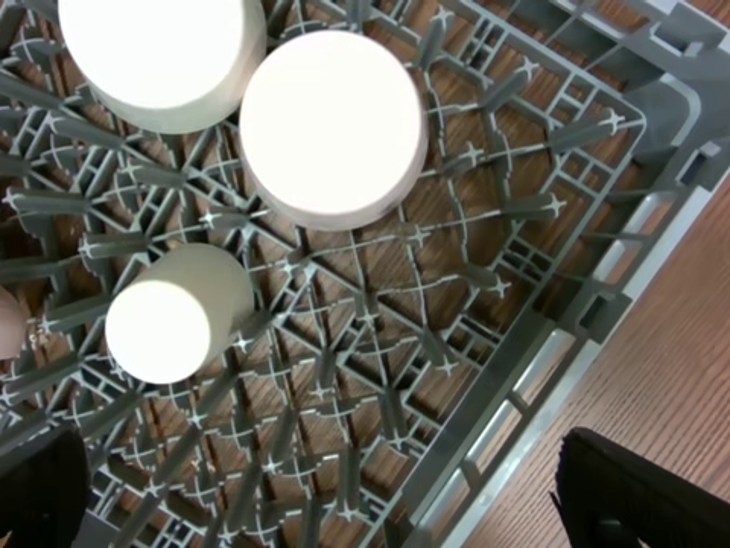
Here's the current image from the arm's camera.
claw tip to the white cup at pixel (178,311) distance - 17.9 centimetres
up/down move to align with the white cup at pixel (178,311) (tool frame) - down by 5.4 centimetres
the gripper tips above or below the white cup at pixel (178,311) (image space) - below
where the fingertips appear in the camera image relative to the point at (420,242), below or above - below
